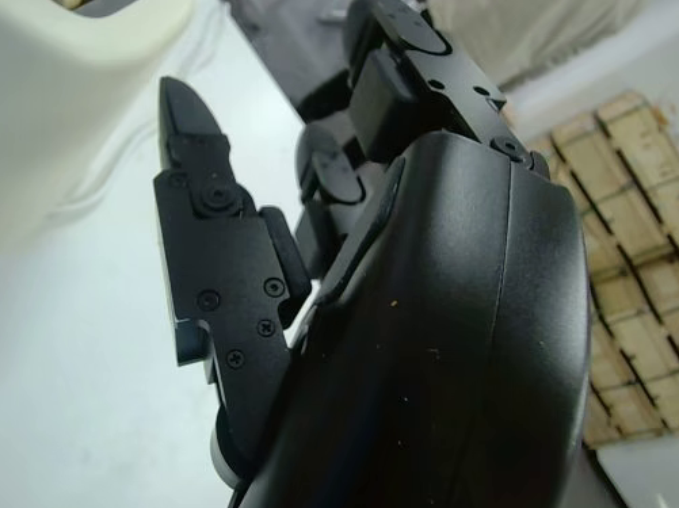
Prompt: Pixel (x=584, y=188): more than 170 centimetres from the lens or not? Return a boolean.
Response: True

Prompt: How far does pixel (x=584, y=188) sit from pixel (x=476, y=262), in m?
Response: 2.593 metres

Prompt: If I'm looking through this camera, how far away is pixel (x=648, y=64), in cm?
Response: 228.1 centimetres

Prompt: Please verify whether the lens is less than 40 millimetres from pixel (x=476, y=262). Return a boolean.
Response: False

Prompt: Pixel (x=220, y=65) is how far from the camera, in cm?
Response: 42.6 centimetres

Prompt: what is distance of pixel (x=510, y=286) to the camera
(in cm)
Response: 6.3 centimetres

